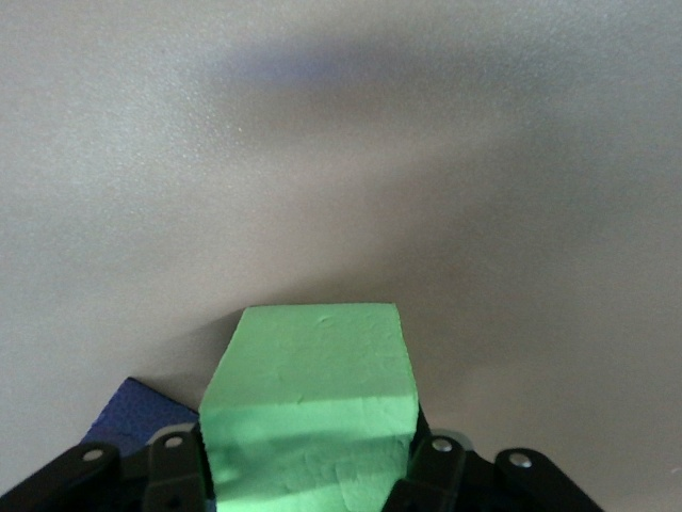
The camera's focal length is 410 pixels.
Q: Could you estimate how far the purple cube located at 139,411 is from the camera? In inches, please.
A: Depth: 6.5 in.
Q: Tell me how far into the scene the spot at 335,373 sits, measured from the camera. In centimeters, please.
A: About 12.0 cm from the camera.
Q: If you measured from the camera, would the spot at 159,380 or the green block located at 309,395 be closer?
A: The green block located at 309,395 is the nearer one.
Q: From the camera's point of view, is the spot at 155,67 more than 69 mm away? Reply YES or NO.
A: YES
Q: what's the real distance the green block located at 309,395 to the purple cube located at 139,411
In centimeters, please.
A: Somewhere around 9.2 cm.
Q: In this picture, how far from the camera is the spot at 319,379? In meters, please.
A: 0.119 m from the camera.
